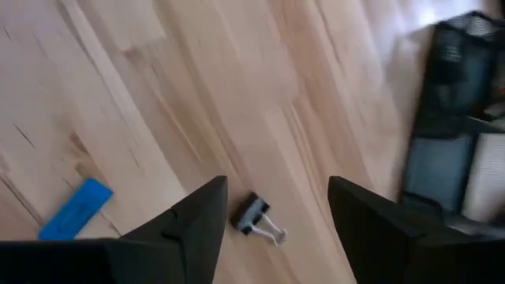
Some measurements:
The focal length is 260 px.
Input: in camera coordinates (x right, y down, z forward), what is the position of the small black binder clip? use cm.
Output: (-0.3, 6.2, 22.1)
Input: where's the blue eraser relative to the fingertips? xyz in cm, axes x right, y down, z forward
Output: (-13.9, 2.8, 7.1)
